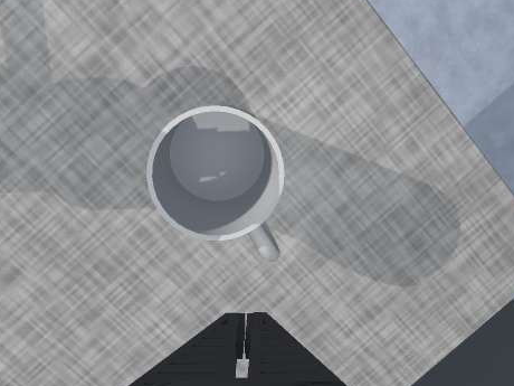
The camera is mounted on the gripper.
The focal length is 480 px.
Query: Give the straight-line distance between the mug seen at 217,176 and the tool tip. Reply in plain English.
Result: From the fingertips, the distance to the mug seen at 217,176 comes to 197 millimeters.
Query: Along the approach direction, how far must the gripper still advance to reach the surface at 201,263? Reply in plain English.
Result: In the pointing direction, the distance still to close between the jaws and the surface at 201,263 is 188 millimeters.
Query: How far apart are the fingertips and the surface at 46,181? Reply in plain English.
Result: Distance from the fingertips to the surface at 46,181: 243 millimeters.
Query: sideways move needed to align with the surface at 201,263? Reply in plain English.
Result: In the left-right direction, the surface at 201,263 is displaced from the claw by 46 millimeters left.
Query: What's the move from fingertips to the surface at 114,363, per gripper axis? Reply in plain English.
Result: In the tool frame, the surface at 114,363 is offset from the fingertips by 118 millimeters left, 152 millimeters down and 170 millimeters forward.
